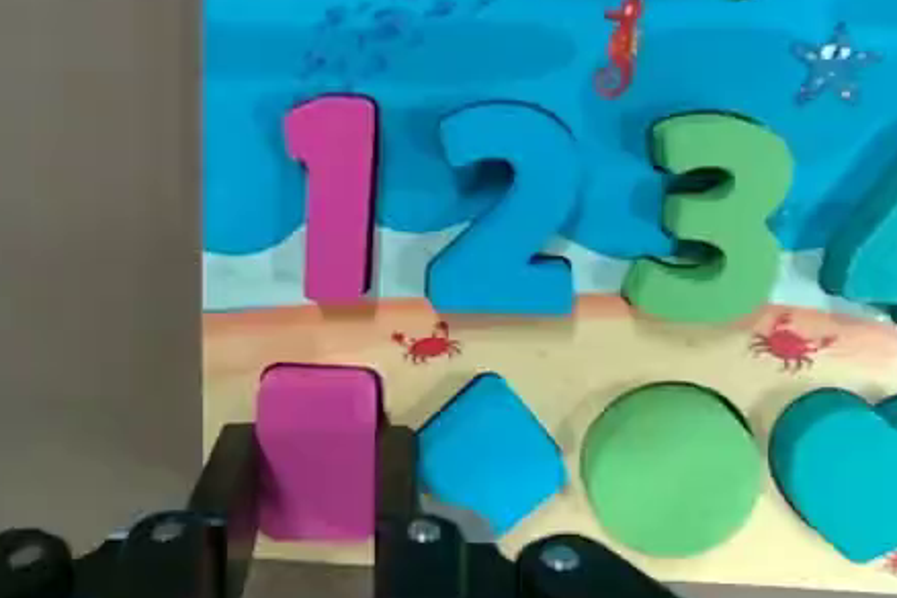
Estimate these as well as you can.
Does the blue diamond measure less than 40 mm from side to side? Format: JSON
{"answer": true}
Could you estimate how far the blue diamond is from the camera? Report lengths in mm. Format: JSON
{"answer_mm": 152}
